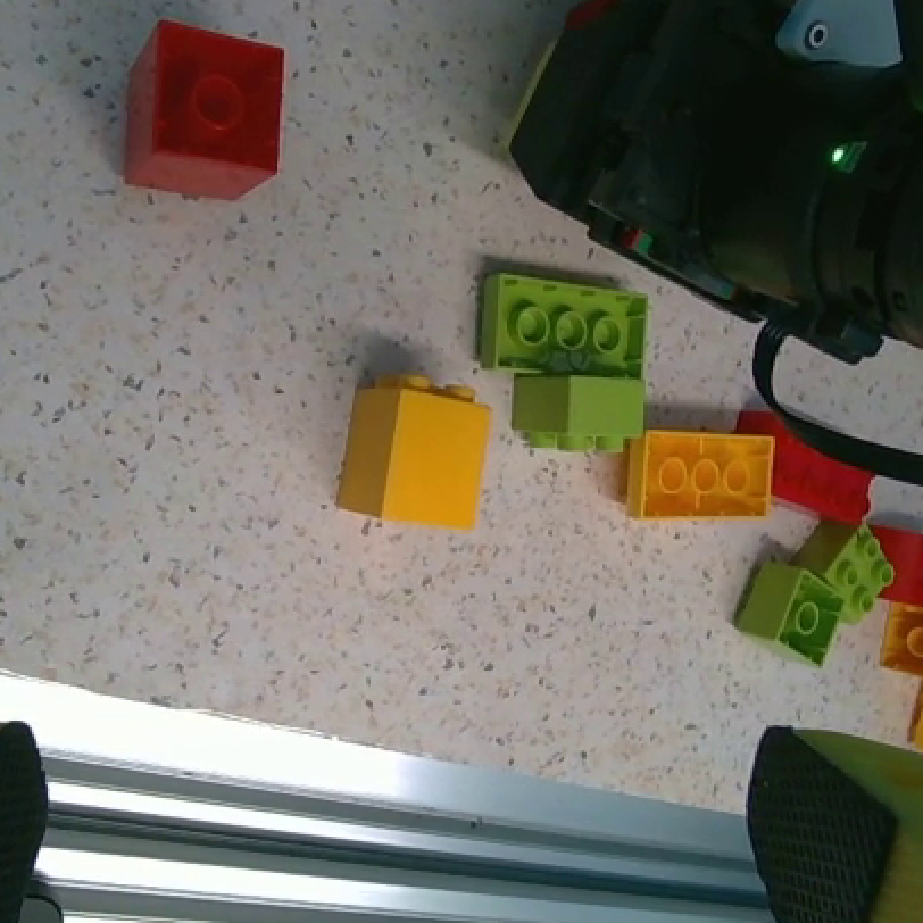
Prompt: Based on the photo, is the yellow cube at (417,435) narrow enough to grip with fingers that open to 9.8 cm? Yes or no?
Response: yes

Prompt: The red block at (205,89) stays where it is. Does the small green brick at (790,608) need to move up or down in the image to get there?
Response: up

Prompt: The red block at (205,89) stays put; to reach it, must the small green brick at (790,608) move farther from the camera or closer to it?
Response: closer

